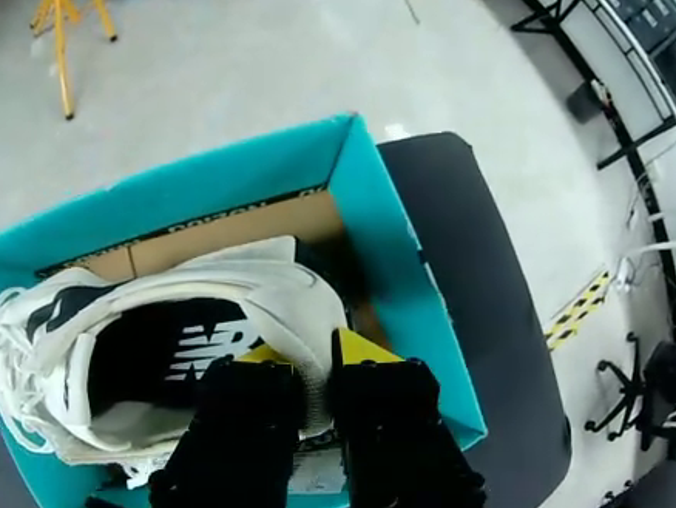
(1) In this picture, how far from the camera is the spot at pixel [452, 181]?
(A) 0.250 meters (B) 0.084 meters (C) 0.144 meters (D) 0.431 meters
Solution: (D) 0.431 meters
(2) Give me the range from the camera to the spot at pixel [548, 274].
(A) 0.676 meters (B) 1.374 meters
Solution: (B) 1.374 meters
(3) Tell me if the spot at pixel [369, 99] is beyond 1 meter from the camera.
(A) Yes (B) No
Solution: (A) Yes
(4) The spot at pixel [403, 243] vs the spot at pixel [523, 417], which is nearer the lens?
(A) the spot at pixel [403, 243] (B) the spot at pixel [523, 417]
Solution: (A) the spot at pixel [403, 243]
